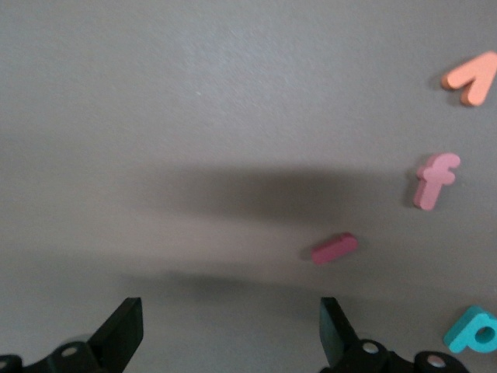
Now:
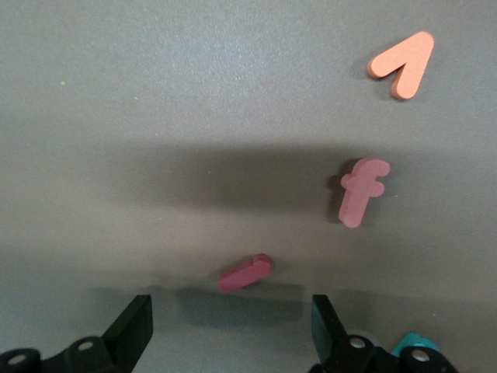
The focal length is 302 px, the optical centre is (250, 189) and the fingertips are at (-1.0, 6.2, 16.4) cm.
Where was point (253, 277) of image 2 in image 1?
[343, 251]
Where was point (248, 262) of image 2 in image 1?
[336, 239]
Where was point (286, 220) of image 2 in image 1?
[370, 204]
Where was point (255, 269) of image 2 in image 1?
[344, 244]
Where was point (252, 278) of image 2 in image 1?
[342, 252]
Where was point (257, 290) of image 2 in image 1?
[348, 261]
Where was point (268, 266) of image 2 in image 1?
[355, 241]
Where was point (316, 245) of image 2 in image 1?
[394, 225]
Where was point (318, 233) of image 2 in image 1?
[396, 215]
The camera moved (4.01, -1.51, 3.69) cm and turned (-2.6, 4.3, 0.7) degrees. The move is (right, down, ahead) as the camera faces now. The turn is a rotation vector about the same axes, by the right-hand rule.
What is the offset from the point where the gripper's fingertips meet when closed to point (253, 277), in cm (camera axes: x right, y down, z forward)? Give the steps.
Same point in image 1: (343, 251)
Lens distortion: small
Corrected for the turn = (343, 251) rotated by (2.6, -4.3, -0.7) degrees = (319, 235)
Shift in x = 319 - 253 = 66 px
Pixels from centre = 319 - 250 = 69 px
Depth = (focal length * move right - pixels from centre * move ahead) / shift = (302 * 4.01 - 69 * 3.69) / 66 = (1211.02 - 254.61) / 66 = 956.41 / 66 = 14.5 cm
Right of the camera = (x - centre x) * depth / focal length = (253 - 250) * 14.5 / 302 = 0.1 cm
Down from the camera = (y - centre y) * depth / focal length = (277 - 189) * 14.5 / 302 = 4.2 cm
Offset = (right, down, depth) - fingertips = (0.1, 4.2, 14.5) - (-1.0, 6.2, 16.4) = (1.1, -2.0, -1.9) cm
Between the fingers? no
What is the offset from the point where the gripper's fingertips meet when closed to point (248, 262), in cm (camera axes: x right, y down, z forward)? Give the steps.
Same point in image 1: (336, 239)
Lens distortion: small
Corrected for the turn = (336, 239) rotated by (2.6, -4.3, -0.7) degrees = (312, 223)
Shift in x = 312 - 248 = 64 px
Pixels from centre = 312 - 250 = 62 px
Depth = (focal length * move right - pixels from centre * move ahead) / shift = (302 * 4.01 - 62 * 3.69) / 64 = (1211.02 - 228.78) / 64 = 982.24 / 64 = 15.3 cm
Right of the camera = (x - centre x) * depth / focal length = (248 - 250) * 15.3 / 302 = -0.1 cm
Down from the camera = (y - centre y) * depth / focal length = (262 - 189) * 15.3 / 302 = 3.7 cm
Offset = (right, down, depth) - fingertips = (-0.1, 3.7, 15.3) - (-1.0, 6.2, 16.4) = (0.9, -2.5, -1.1) cm
Between the fingers? no
